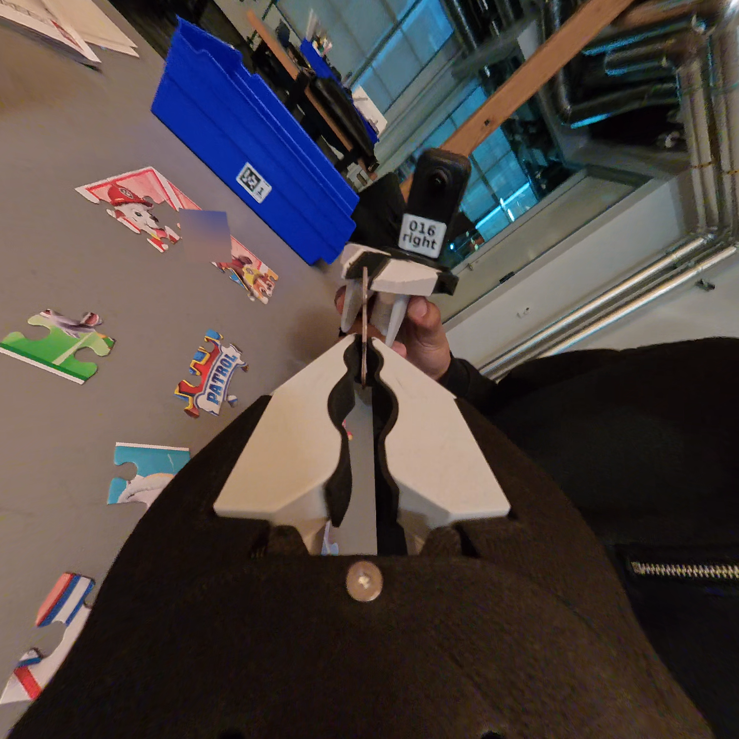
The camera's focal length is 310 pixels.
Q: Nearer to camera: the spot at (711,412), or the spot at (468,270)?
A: Pretty sure it's the spot at (711,412).
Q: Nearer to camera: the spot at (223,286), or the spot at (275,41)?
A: Pretty sure it's the spot at (223,286).
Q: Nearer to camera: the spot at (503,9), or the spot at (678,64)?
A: Pretty sure it's the spot at (678,64).
